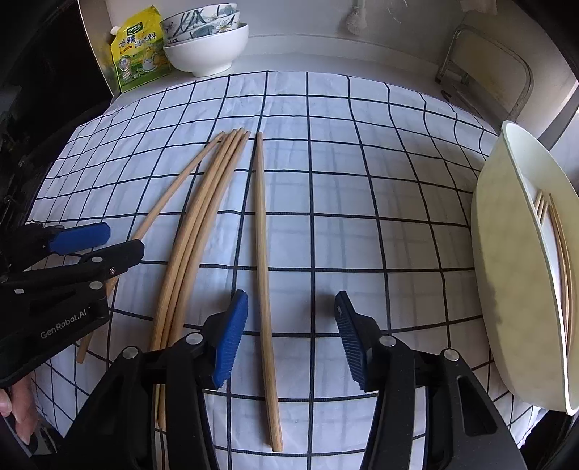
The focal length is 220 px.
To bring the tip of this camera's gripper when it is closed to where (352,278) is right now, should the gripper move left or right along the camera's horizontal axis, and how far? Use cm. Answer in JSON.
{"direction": "right", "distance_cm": 3.7}

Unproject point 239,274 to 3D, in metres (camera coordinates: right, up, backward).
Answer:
(-0.031, -0.017, -0.133)

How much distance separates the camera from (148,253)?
0.136 m

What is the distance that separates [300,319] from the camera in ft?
0.400

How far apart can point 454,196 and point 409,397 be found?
0.187 m

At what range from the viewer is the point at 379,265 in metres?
0.135

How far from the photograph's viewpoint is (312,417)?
0.321 feet

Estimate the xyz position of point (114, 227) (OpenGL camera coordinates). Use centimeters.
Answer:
(-14.9, 1.6, -14.5)

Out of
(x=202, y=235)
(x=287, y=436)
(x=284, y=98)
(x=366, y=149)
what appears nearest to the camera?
(x=287, y=436)

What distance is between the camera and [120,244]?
11.3 cm

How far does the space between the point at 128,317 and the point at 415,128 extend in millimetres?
324

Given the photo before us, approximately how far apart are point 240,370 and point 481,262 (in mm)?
173

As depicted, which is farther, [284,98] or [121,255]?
[284,98]

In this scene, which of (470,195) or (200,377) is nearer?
(200,377)

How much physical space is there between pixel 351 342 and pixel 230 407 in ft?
0.264

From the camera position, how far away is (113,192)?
6.32 inches

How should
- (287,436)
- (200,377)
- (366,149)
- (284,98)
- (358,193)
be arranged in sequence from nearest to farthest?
1. (200,377)
2. (287,436)
3. (358,193)
4. (366,149)
5. (284,98)

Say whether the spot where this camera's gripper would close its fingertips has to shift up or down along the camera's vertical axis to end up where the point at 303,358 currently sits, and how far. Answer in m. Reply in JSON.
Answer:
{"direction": "down", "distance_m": 0.026}

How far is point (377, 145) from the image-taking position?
0.181 metres

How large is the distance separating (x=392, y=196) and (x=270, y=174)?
96 millimetres

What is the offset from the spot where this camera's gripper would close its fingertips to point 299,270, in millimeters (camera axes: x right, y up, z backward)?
(5, 22, -5)

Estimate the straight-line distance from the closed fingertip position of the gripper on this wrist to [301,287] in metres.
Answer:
0.013

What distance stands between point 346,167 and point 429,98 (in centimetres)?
17.7

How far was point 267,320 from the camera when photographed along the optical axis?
12.0cm

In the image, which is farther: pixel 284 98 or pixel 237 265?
pixel 284 98

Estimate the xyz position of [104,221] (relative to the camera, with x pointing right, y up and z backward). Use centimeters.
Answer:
(-16.7, 2.3, -14.7)

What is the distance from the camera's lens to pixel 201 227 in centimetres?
13.8
